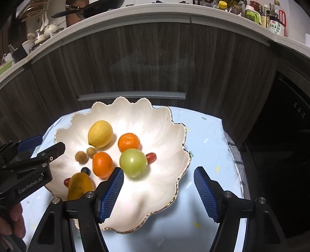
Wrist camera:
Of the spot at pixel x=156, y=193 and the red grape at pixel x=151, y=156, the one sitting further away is the red grape at pixel x=151, y=156.
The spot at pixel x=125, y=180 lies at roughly 216mm from the camera.
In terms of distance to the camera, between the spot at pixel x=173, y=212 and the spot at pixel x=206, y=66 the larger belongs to the spot at pixel x=206, y=66.
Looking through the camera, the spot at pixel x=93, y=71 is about 509mm away.
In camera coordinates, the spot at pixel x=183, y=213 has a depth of 167mm.
